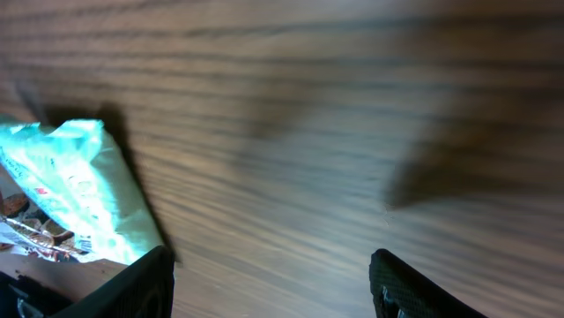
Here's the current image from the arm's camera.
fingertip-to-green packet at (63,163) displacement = Left 3.8 inches, up 0.7 inches, forward 1.6 inches
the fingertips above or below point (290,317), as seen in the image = Above
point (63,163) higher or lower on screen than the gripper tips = Higher
